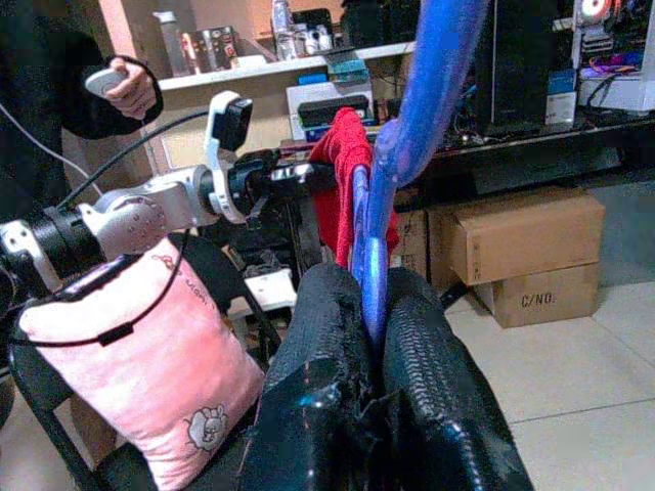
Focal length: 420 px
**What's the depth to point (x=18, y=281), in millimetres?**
Approximately 345 mm.

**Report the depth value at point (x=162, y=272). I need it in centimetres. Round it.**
Close to 74 cm.

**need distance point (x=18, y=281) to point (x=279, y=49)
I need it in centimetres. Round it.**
Around 145 cm, point to point.

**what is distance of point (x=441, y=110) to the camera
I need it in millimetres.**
The camera is 61 mm from point (x=441, y=110).

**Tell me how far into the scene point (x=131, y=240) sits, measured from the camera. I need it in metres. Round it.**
Estimated at 0.39 m.

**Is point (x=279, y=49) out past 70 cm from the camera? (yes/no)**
Yes

